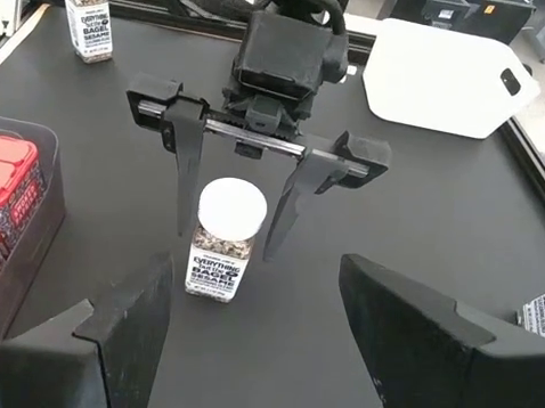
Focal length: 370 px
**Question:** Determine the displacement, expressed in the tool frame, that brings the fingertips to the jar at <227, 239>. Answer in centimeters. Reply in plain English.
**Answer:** The gripper should go 0.8 centimeters to the left, 4.8 centimeters down and 11.8 centimeters forward.

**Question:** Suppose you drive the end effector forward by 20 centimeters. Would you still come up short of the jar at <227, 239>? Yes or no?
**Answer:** no

